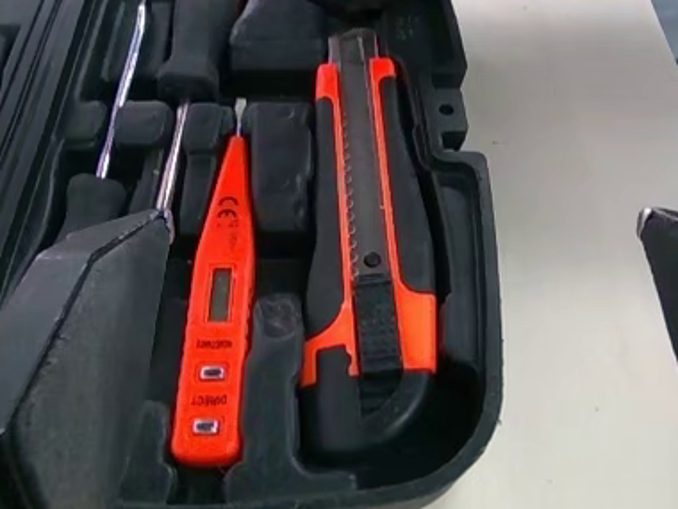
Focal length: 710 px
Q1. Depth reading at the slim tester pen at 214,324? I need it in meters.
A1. 0.195

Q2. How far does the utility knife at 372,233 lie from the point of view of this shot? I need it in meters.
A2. 0.211

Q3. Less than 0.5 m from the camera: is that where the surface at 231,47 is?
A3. Yes

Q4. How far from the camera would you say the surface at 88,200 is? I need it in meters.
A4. 0.216

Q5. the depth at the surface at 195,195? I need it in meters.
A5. 0.223

